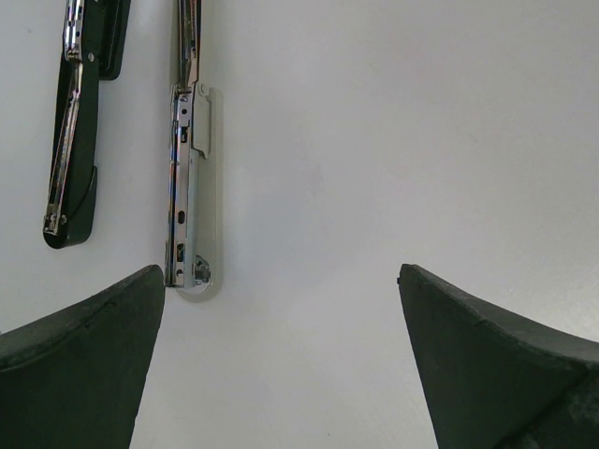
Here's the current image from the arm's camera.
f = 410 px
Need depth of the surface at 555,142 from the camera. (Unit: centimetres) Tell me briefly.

Around 23.9 cm.

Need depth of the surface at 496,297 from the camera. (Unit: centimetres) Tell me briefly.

Around 24.6 cm.

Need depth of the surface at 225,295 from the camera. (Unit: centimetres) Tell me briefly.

Around 28.8 cm.

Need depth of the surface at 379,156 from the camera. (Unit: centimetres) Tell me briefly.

Around 26.3 cm.

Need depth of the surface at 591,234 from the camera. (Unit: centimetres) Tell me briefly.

Around 23.4 cm.

